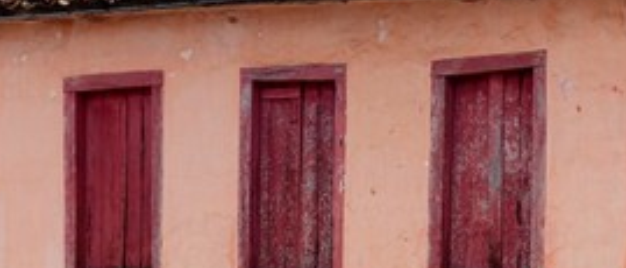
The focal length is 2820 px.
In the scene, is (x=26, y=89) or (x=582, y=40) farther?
(x=26, y=89)

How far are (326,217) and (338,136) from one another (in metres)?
0.57

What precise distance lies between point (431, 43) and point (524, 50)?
30.3 inches

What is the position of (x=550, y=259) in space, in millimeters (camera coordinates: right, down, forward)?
(1471, 779, 17496)

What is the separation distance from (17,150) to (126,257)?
1.28 m

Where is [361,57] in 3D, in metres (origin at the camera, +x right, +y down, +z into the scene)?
(0.32, -0.50, 18.56)

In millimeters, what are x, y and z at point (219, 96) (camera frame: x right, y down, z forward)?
(-639, -256, 19375)

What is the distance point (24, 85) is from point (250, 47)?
2251 mm

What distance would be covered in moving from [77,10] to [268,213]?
2082 millimetres

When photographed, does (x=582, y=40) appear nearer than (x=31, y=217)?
Yes

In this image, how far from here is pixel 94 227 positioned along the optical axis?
66.7 feet

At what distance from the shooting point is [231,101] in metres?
19.3

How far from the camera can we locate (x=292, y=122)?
19.1 m

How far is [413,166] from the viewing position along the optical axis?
18.3 metres

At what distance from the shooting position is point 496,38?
1778 centimetres

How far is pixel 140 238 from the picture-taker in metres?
20.0

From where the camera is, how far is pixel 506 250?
1788 centimetres

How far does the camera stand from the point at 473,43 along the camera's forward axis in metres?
17.9

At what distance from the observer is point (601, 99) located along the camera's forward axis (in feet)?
56.6

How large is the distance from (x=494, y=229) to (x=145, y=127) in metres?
3.14
